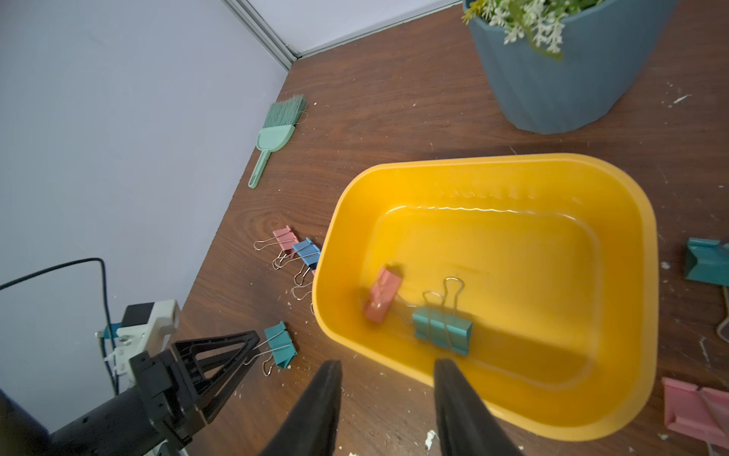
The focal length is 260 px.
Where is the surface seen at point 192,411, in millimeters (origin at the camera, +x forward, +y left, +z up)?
(227, 165, -151)

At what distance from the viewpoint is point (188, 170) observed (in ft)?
1.716

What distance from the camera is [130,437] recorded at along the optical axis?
21.3 cm

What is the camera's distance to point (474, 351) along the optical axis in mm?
222

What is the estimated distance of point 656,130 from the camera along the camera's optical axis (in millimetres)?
214

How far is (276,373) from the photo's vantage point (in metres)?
0.332

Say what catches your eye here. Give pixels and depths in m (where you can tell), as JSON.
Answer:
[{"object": "teal clip", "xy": [706, 262]}, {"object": "pink clip", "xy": [694, 410]}, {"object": "yellow storage box", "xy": [513, 252], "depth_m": 0.234}]

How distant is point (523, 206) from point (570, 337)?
0.106 meters

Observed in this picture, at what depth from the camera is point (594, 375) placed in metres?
0.175

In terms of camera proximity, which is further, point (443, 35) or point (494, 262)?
point (443, 35)

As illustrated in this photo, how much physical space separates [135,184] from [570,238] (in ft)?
2.173

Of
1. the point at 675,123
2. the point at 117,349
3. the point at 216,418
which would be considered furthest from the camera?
the point at 216,418

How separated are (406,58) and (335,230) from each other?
0.322 m

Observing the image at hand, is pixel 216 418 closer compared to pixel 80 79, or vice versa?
pixel 216 418

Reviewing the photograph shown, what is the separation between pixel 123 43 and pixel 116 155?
0.176 meters

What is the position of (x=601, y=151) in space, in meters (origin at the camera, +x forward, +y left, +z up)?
(0.229, -0.201, 0.066)

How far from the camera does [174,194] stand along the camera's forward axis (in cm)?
51.2

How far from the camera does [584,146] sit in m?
0.238
